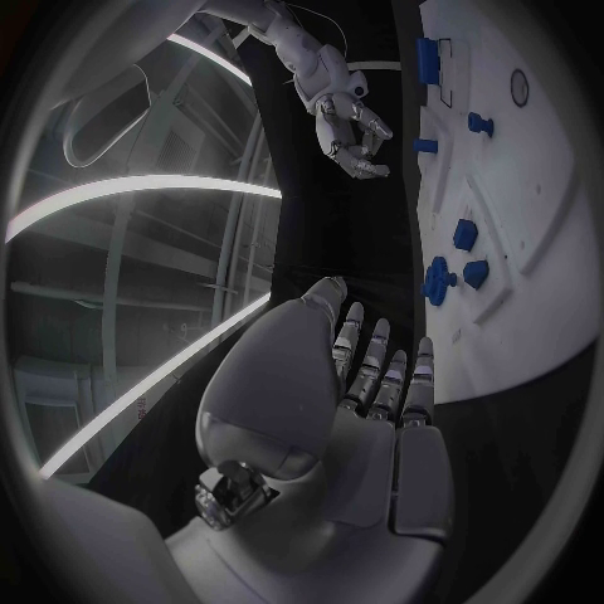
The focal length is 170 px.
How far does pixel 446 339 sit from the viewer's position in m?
0.171

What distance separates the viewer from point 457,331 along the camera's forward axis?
14.4cm

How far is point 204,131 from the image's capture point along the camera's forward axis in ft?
5.850

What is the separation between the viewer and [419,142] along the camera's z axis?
170 millimetres

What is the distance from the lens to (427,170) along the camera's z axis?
21.7cm

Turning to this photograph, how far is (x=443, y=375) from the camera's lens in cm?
16.2

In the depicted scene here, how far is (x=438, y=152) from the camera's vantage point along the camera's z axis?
0.160 metres

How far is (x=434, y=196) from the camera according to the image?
0.196 metres

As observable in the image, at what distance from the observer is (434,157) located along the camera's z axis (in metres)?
0.175
